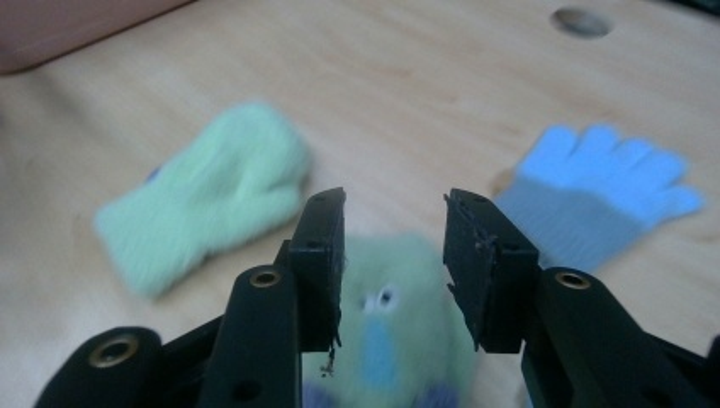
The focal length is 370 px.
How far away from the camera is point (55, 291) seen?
0.175 m

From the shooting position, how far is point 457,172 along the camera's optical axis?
223 mm

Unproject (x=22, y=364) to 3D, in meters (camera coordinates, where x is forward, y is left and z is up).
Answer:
(0.157, 0.144, -0.069)

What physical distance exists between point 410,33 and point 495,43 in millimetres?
70

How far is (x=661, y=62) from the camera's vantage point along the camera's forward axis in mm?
294

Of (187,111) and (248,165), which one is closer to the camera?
(248,165)

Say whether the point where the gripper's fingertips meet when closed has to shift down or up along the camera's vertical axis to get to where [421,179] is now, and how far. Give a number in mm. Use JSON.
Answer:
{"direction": "up", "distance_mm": 21}

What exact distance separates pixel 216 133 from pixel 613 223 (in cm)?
21.7

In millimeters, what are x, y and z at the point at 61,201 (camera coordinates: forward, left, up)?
(204, 166, 1)

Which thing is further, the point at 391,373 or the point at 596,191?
the point at 596,191

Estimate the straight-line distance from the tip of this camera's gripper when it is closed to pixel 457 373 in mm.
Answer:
75

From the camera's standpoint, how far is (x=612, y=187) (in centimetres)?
20.5

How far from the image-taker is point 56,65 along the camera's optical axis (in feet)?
0.889

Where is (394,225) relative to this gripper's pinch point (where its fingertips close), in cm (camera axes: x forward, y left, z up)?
(8.8, -1.0, -0.5)

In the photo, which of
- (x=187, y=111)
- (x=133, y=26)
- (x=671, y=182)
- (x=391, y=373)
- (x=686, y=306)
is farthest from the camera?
(x=133, y=26)

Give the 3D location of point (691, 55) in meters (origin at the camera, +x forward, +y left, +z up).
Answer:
(0.301, -0.272, 0.121)

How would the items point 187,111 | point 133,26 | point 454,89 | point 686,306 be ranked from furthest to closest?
point 133,26, point 454,89, point 187,111, point 686,306

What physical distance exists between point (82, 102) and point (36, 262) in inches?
4.78

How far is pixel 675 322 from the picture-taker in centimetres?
17.4

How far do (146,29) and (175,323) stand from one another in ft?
0.833

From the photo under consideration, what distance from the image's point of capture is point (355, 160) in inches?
8.92

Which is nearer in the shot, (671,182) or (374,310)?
(374,310)

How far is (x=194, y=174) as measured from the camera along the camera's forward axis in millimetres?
193

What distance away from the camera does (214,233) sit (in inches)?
6.87

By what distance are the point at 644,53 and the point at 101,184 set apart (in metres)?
0.409

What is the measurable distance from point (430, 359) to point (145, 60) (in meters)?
0.288

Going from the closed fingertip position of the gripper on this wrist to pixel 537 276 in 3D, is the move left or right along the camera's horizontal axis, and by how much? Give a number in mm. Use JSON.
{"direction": "right", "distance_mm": 26}
